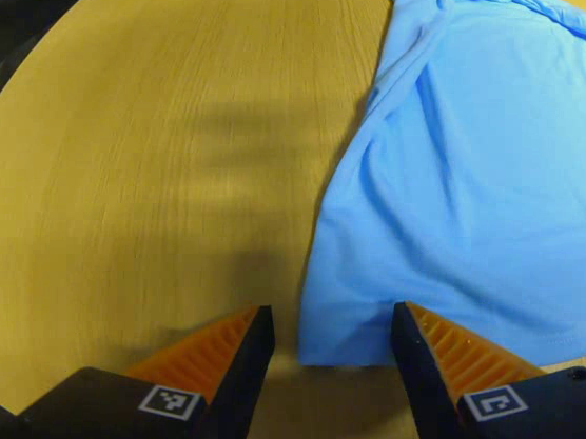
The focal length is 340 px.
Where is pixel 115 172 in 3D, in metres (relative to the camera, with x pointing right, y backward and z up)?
(-0.125, -0.212, 0.032)

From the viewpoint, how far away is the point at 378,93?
18.9 centimetres

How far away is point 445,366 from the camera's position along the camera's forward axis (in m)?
0.10

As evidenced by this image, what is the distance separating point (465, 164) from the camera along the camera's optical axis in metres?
0.17

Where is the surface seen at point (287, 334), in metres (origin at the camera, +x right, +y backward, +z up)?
(-0.004, -0.159, -0.065)

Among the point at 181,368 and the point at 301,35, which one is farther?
the point at 301,35

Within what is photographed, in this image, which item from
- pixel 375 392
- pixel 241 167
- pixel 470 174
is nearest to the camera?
pixel 375 392

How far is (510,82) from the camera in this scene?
0.19 meters

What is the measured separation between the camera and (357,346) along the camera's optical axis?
14.8cm

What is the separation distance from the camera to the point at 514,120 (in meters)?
0.18

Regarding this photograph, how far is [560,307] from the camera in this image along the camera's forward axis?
0.438ft

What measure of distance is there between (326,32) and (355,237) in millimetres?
202

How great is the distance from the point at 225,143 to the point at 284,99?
0.176ft

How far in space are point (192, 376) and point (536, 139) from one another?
234mm

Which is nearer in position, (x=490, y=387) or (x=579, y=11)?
(x=490, y=387)

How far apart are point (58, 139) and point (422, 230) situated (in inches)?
11.51

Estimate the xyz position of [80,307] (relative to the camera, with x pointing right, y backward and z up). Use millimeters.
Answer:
(-135, -177, -69)

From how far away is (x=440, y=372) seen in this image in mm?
93

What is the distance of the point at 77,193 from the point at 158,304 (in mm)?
114

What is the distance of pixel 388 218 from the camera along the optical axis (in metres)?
0.17

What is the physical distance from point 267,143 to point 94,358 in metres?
0.19

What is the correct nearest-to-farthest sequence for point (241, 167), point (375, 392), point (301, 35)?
point (375, 392) → point (241, 167) → point (301, 35)
